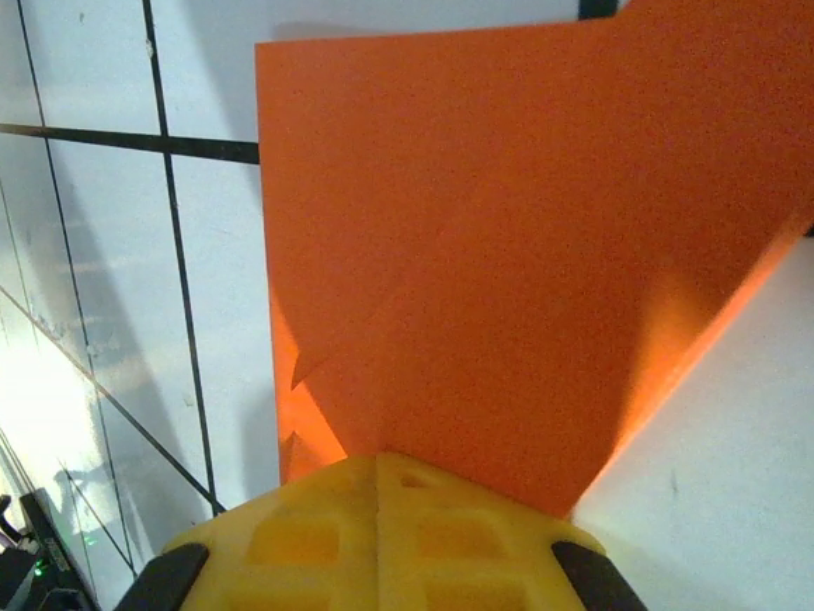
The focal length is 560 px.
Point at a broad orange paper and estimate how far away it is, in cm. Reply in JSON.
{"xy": [505, 217], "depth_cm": 6.3}
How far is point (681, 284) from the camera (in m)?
0.052
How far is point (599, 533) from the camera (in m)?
0.066
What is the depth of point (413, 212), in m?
0.073
